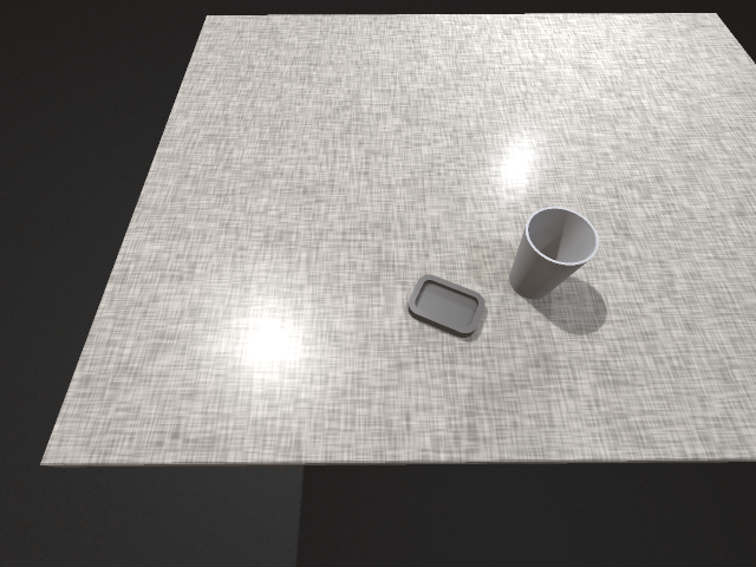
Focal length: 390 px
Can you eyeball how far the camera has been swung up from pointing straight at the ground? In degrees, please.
29°
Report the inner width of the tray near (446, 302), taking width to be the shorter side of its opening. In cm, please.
5 cm
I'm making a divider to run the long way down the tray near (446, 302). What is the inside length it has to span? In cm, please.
7 cm
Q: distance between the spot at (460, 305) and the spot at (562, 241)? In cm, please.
15 cm
